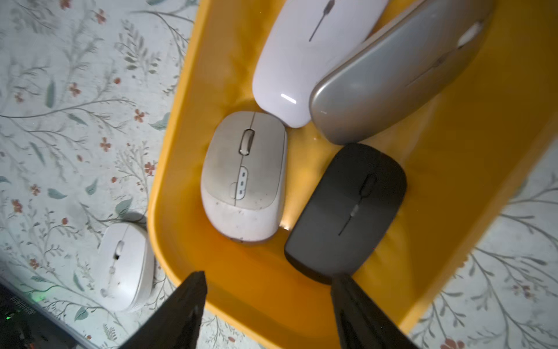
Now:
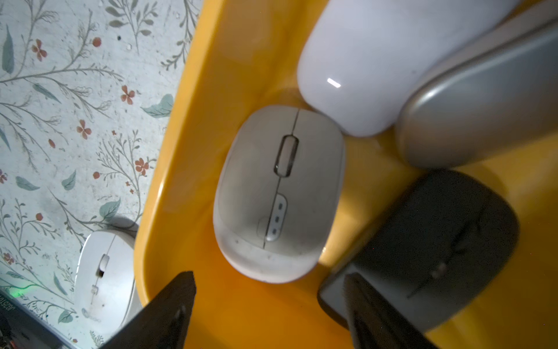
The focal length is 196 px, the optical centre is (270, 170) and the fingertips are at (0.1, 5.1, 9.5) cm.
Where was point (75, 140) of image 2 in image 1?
[98, 154]
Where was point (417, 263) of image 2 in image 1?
[340, 208]
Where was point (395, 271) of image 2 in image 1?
[328, 216]
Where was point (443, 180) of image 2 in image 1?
[350, 149]
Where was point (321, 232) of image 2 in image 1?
[273, 191]
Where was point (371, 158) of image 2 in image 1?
[313, 143]
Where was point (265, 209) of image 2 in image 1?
[234, 178]
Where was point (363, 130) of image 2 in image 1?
[298, 123]
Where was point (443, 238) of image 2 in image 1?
[354, 188]
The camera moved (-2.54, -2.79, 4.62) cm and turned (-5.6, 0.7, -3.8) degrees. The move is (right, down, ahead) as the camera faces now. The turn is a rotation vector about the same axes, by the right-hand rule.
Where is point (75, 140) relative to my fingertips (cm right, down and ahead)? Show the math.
In image 1: (98, 154)
Lens distortion: small
Corrected for the turn = (98, 154) rotated by (5.6, -0.7, 3.8) degrees = (93, 122)
Parallax in x = 93 - 75 = 18 px
Pixels from centre = 93 - 270 = -177 px
Depth = (focal length * move right - pixels from centre * move ahead) / parallax = (196 * (-2.54) - (-177) * 4.62) / 18 = (-497.84 - (-817.74)) / 18 = 319.9 / 18 = 17.8 cm
Right of the camera: about -17.8 cm
Down from the camera: about -2.5 cm
Offset = (right, down, depth) - fingertips = (-17.8, -2.5, 17.8) - (0.1, 5.1, 9.5) = (-17.9, -7.6, 8.3) cm
Is that point where the fingertips would close? no
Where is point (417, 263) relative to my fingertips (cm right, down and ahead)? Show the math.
In image 1: (340, 208)
Lens distortion: small
Corrected for the turn = (340, 208) rotated by (5.6, -0.7, 3.8) degrees = (334, 193)
Parallax in x = 334 - 417 = -83 px
Pixels from centre = 334 - 270 = 64 px
Depth = (focal length * move right - pixels from centre * move ahead) / parallax = (196 * (-2.54) - 64 * 4.62) / (-83) = (-497.84 - 295.68) / (-83) = -793.52 / (-83) = 9.6 cm
Right of the camera: about 7.2 cm
Down from the camera: about 4.2 cm
Offset = (right, down, depth) - fingertips = (7.2, 4.2, 9.6) - (0.1, 5.1, 9.5) = (7.1, -0.9, 0.1) cm
Is that point where the fingertips would close? no
